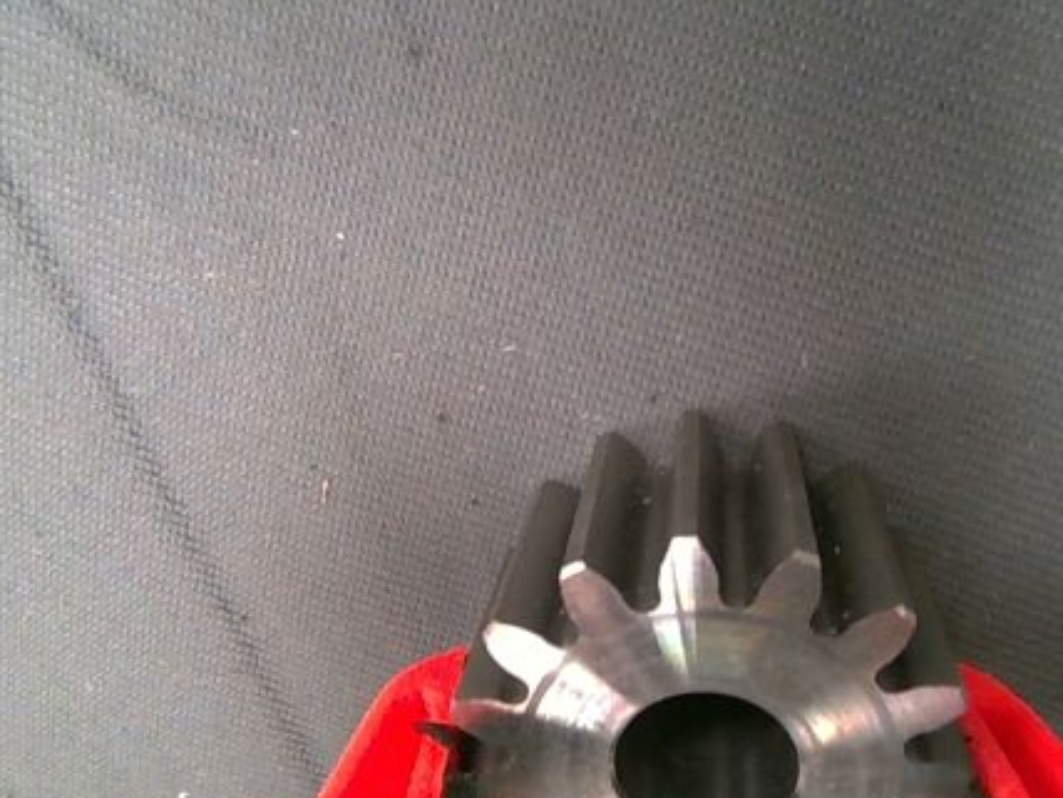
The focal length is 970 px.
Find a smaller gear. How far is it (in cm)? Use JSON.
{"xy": [699, 747], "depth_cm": 8.1}
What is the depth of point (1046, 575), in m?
0.099
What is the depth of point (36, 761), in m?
0.125
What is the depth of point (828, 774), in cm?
7.5
